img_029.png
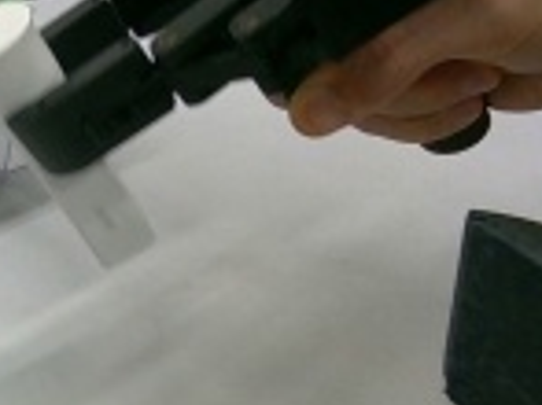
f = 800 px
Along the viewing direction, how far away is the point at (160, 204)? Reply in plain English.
The point at (160, 204) is at a depth of 0.357 m.
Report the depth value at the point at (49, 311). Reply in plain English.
The camera sees the point at (49, 311) at a depth of 0.281 m.
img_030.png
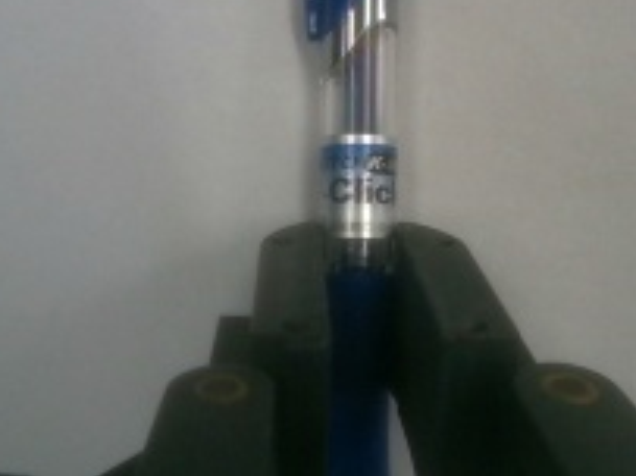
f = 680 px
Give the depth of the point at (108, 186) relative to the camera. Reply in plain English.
Relative to the camera, the point at (108, 186) sits at a depth of 0.108 m.
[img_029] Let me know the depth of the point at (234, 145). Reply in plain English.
The point at (234, 145) sits 0.420 m from the camera.
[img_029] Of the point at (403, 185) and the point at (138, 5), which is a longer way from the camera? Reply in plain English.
For the point at (403, 185) versus the point at (138, 5), the deeper object is the point at (403, 185).
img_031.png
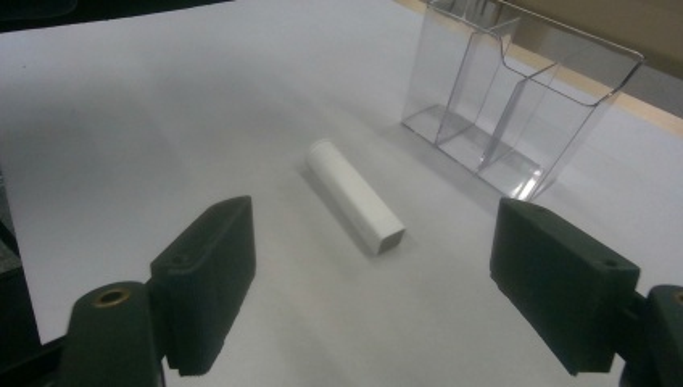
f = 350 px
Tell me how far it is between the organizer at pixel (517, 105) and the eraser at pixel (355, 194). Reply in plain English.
As the crow flies, the organizer at pixel (517, 105) to the eraser at pixel (355, 194) is 0.118 m.
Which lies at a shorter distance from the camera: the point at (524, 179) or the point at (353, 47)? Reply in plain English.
Measured from the camera, the closer of the point at (524, 179) and the point at (353, 47) is the point at (524, 179).
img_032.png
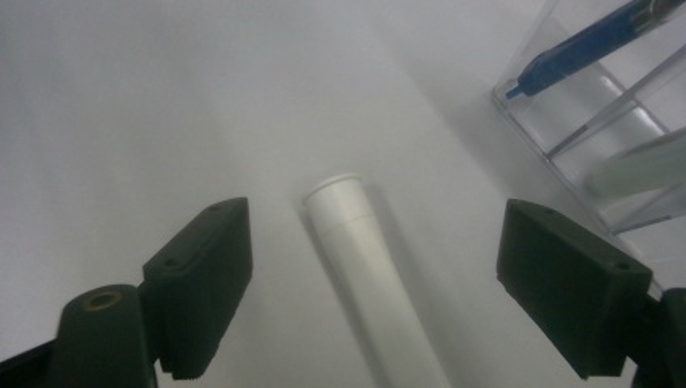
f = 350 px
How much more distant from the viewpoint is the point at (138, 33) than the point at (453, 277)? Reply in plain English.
The point at (138, 33) is more remote from the camera than the point at (453, 277) by 0.044 m.
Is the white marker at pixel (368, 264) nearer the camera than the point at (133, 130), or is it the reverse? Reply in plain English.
In the comparison between the white marker at pixel (368, 264) and the point at (133, 130), the closer to the camera is the white marker at pixel (368, 264).
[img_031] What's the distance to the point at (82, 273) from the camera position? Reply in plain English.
The z-distance from the camera to the point at (82, 273) is 0.193 m.
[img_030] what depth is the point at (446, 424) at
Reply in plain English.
Along the camera's viewing axis, the point at (446, 424) is 0.070 m out.
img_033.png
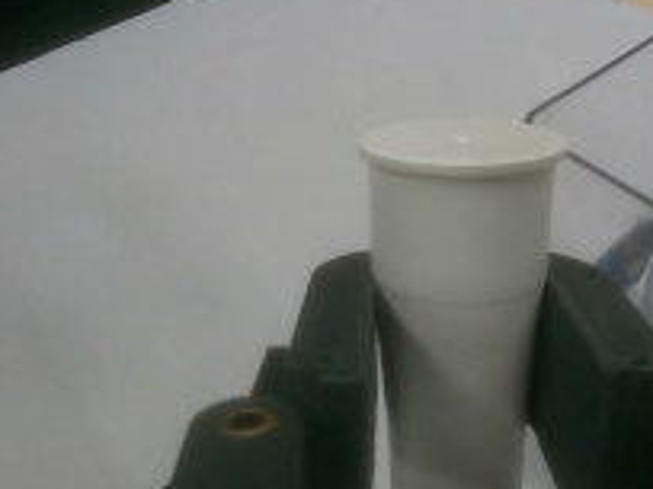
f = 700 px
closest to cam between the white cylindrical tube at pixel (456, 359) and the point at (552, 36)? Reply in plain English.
The white cylindrical tube at pixel (456, 359) and the point at (552, 36) differ in depth, and the closer of them is the white cylindrical tube at pixel (456, 359).
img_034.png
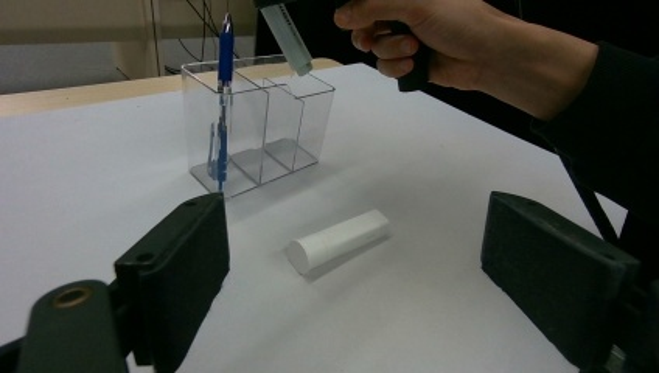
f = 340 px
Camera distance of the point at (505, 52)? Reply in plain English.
The point at (505, 52) lies at roughly 0.222 m from the camera.
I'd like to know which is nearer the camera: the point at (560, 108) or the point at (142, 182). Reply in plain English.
Of the point at (560, 108) and the point at (142, 182), the shallower in depth is the point at (560, 108).
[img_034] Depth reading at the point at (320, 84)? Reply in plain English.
Along the camera's viewing axis, the point at (320, 84) is 0.335 m out.
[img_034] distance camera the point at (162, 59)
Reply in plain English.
The point at (162, 59) is at a depth of 1.629 m.
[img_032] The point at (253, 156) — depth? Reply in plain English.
The scene depth at the point at (253, 156) is 0.167 m.
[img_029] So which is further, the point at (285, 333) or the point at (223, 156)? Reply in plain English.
Out of the point at (285, 333) and the point at (223, 156), the one further from the camera is the point at (223, 156).
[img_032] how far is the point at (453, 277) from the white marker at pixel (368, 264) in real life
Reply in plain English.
The vector from the white marker at pixel (368, 264) to the point at (453, 277) has a length of 0.043 m.
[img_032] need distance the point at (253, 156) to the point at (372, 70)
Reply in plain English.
Measured point to point, the point at (253, 156) and the point at (372, 70) are 0.074 m apart.
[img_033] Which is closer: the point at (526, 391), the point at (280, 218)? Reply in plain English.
Between the point at (526, 391) and the point at (280, 218), the lens is nearest to the point at (526, 391).
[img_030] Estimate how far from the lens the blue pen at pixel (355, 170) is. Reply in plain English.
Along the camera's viewing axis, the blue pen at pixel (355, 170) is 0.089 m out.
